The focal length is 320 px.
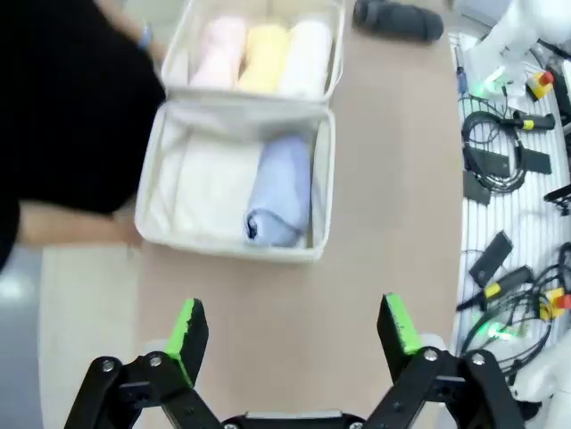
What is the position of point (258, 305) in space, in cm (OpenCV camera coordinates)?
(-4.5, 15.0, 54.3)

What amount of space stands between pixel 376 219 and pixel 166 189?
37.9cm

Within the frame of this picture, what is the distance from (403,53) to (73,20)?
2.090 feet

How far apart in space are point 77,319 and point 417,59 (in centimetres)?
179.0

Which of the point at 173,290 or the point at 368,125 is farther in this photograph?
the point at 368,125

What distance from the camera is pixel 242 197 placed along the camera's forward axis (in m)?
0.568

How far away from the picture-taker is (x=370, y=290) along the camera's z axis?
21.53 inches

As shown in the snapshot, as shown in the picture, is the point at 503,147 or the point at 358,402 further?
the point at 503,147

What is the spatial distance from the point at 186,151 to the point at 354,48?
41.2cm

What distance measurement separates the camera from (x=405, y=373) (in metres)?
0.090

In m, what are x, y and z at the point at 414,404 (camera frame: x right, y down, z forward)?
(0.037, 0.053, 0.077)

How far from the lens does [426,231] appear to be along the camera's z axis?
564mm

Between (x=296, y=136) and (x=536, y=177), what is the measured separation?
733 millimetres

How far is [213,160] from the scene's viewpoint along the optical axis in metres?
0.578

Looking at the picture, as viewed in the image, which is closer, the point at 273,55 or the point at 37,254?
the point at 273,55

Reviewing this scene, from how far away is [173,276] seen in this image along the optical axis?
0.551m

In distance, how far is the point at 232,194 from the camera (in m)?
0.569

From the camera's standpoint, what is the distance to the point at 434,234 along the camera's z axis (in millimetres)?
562

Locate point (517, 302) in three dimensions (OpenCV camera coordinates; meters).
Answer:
(0.570, 0.206, 0.626)

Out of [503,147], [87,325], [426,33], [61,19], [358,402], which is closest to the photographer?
[61,19]

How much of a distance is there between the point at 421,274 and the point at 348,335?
0.173m

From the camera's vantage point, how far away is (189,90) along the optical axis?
472mm

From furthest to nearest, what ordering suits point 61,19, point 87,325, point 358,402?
point 87,325
point 358,402
point 61,19
